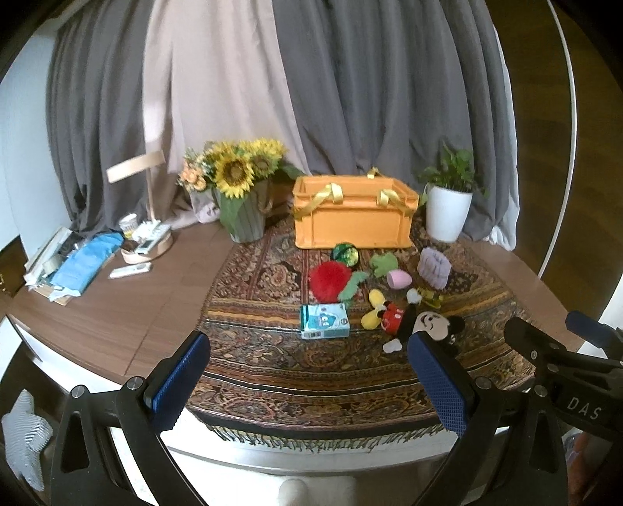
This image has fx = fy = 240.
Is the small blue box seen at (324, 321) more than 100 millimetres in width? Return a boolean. False
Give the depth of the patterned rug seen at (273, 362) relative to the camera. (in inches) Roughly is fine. About 13 inches
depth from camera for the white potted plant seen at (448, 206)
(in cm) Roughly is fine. About 56 centimetres
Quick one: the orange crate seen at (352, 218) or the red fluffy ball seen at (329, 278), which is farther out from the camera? The orange crate
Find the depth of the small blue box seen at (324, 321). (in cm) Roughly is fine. About 35 centimetres
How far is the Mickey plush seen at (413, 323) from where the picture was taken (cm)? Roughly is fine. About 32 centimetres
